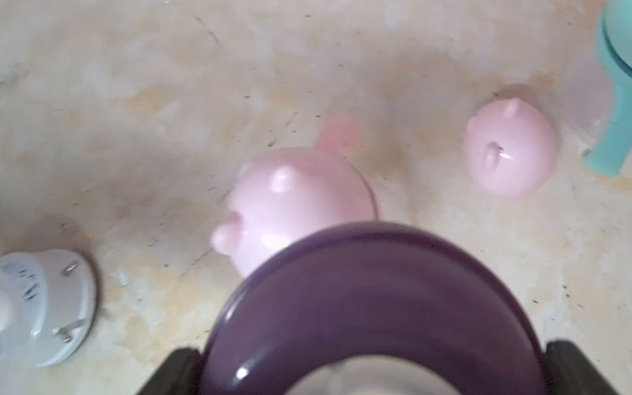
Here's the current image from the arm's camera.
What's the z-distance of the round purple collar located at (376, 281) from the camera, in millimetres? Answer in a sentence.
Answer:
The camera is separated from the round purple collar located at (376, 281) by 88 millimeters.
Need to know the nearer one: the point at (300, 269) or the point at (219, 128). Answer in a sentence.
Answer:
When the point at (300, 269) and the point at (219, 128) are compared by distance to the camera, the closer is the point at (300, 269).
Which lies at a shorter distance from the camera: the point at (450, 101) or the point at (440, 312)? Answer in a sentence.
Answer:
Out of the point at (450, 101) and the point at (440, 312), closest to the camera is the point at (440, 312).
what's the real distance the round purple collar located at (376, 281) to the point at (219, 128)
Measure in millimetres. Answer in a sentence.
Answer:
The point at (219, 128) lies at a distance from the round purple collar located at (376, 281) of about 371 millimeters.
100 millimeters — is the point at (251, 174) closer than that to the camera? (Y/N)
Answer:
N
